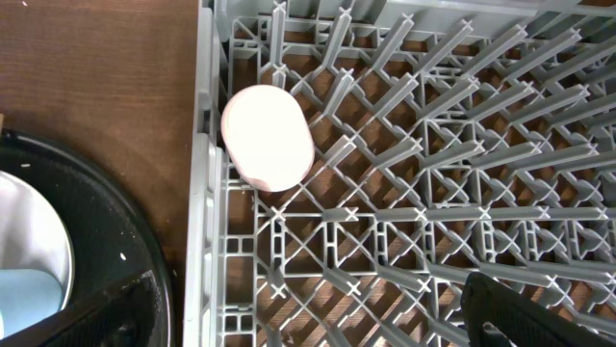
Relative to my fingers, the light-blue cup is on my left.
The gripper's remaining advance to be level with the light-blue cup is 0.11m.
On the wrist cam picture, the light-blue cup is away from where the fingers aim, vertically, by 0.11m down.
